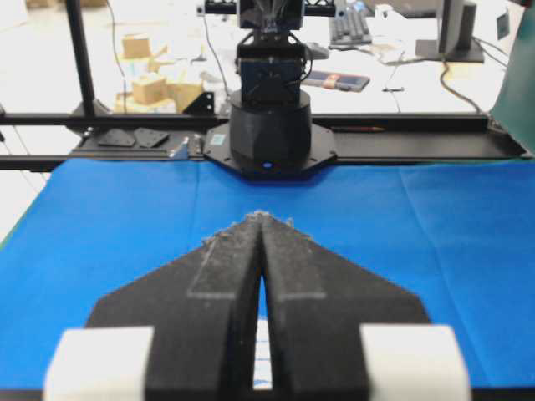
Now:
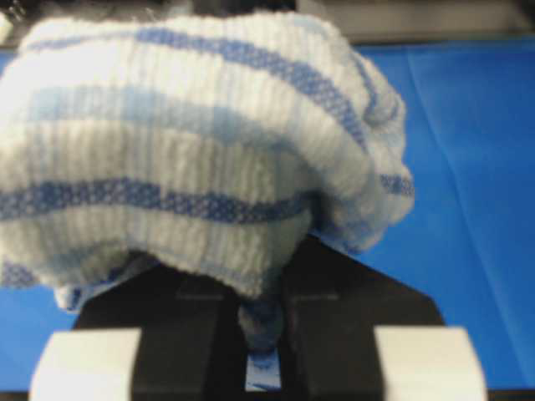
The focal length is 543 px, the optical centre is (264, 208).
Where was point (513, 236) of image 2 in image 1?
[484, 295]
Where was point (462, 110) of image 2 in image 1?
[444, 210]
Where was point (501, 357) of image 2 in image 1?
[472, 377]
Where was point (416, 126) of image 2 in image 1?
[406, 219]
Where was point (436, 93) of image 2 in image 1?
[423, 198]
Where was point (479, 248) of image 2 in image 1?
[456, 302]
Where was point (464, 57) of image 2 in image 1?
[446, 174]
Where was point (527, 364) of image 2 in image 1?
[494, 382]
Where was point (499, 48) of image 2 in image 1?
[475, 169]
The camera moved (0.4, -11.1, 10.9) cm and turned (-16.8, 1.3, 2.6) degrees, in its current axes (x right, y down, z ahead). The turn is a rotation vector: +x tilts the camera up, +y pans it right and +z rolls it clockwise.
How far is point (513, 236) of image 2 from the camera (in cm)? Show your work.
Same point in image 1: (484, 295)
Lens distortion: small
Without the rotation = (484, 295) rotated by (16.8, -1.3, -2.6) degrees = (470, 125)
Shift in y = 125 − 236 = -111 px
Pixels from centre = 125 − 208 = -83 px
Depth = (focal length × move down − pixels from centre × move ahead) ÷ shift = (543 × (-11.1) − (-83) × 10.9) ÷ (-111) = (-6027.3 − (-904.7)) ÷ (-111) = -5122.6 ÷ (-111) = 46.1 cm
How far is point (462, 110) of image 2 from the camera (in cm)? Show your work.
Same point in image 1: (444, 210)
Lens distortion: small
Without the rotation = (444, 210) rotated by (16.8, -1.3, -2.6) degrees = (434, 38)
Shift in y = 38 − 110 = -72 px
Pixels from centre = 38 − 208 = -170 px
Depth = (focal length × move down − pixels from centre × move ahead) ÷ shift = (543 × (-11.1) − (-170) × 10.9) ÷ (-72) = (-6027.3 − (-1853)) ÷ (-72) = -4174.3 ÷ (-72) = 58.0 cm
